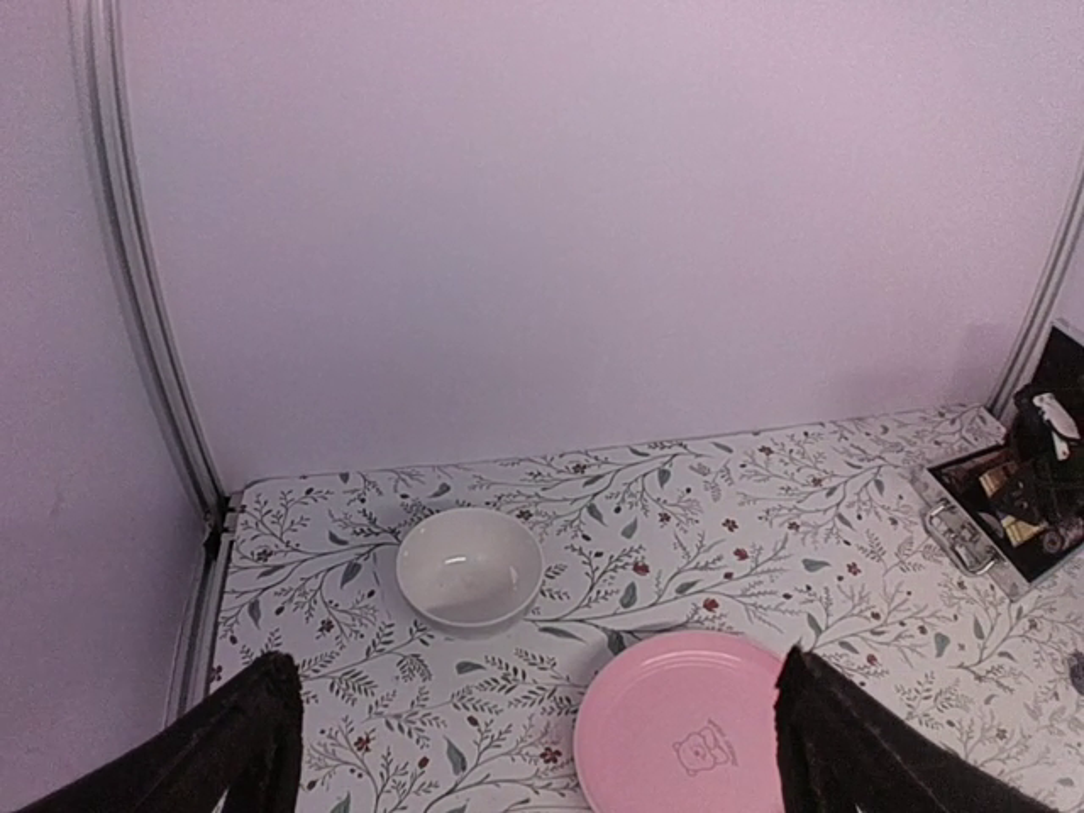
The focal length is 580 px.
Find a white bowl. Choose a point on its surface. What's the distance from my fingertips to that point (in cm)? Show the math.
Where the fingertips would meet: pixel (538, 691), depth: about 9.4 cm
White bowl: pixel (468, 566), depth: about 47.5 cm
Ahead = object depth - fingertip depth = 47.5 - 9.4 = 38.1 cm
Right of the fingertips: about -5.9 cm
Down from the fingertips: about 9.0 cm
Distance = sqrt(ahead^2 + right^2 + down^2) = sqrt(38.1^2 + (-5.9)^2 + 9.0^2) = 39.6 cm
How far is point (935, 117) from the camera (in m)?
0.483
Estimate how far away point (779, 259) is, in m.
0.554
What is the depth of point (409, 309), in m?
0.504
